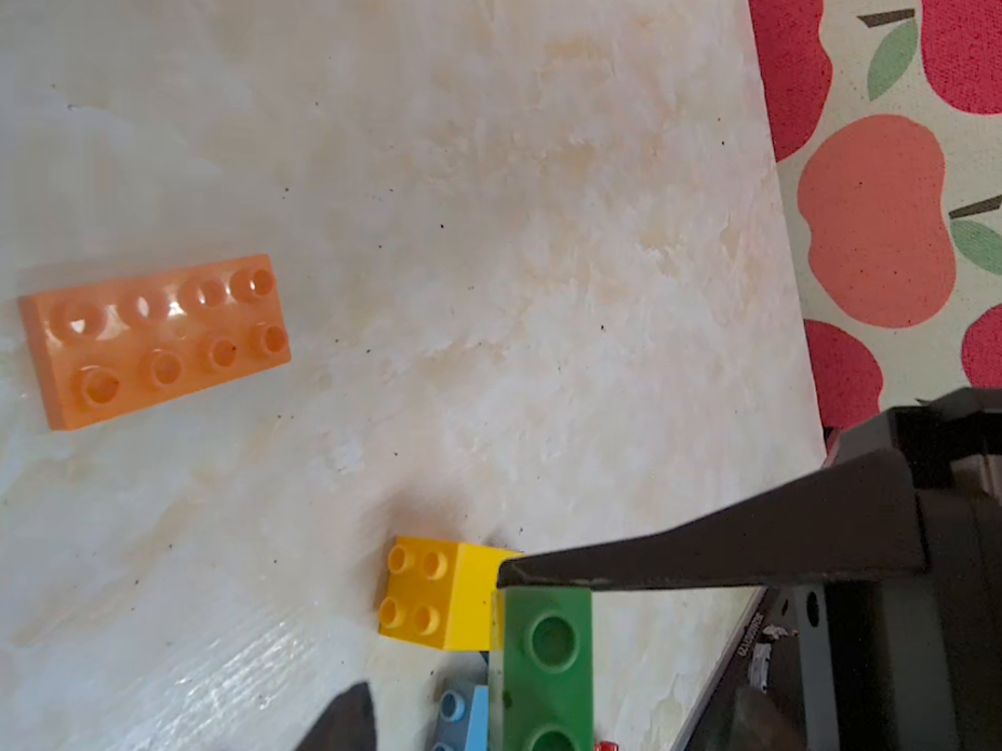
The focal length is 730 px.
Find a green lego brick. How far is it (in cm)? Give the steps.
Pixel: (542, 661)
Opposite edges: (491, 700), (592, 700)
Size in the image = 592 − 491 = 101 px
Real size ≈ 1.7 cm
Depth = focal length × real size ÷ size in the image = 730 × 1.7 ÷ 101 = 12.3 cm
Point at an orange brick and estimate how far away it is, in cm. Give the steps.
Pixel: (131, 342)
Opposite edges: (143, 277), (173, 398)
Size in the image = √((173 − 143)² + (398 − 277)²) = 125 px
Real size ≈ 3.1 cm
Depth = focal length × real size ÷ size in the image = 730 × 3.1 ÷ 125 = 18.1 cm
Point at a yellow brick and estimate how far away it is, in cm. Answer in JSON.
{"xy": [433, 607], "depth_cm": 24.0}
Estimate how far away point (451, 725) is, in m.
0.266
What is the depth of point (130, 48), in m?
0.203
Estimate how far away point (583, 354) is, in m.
0.372
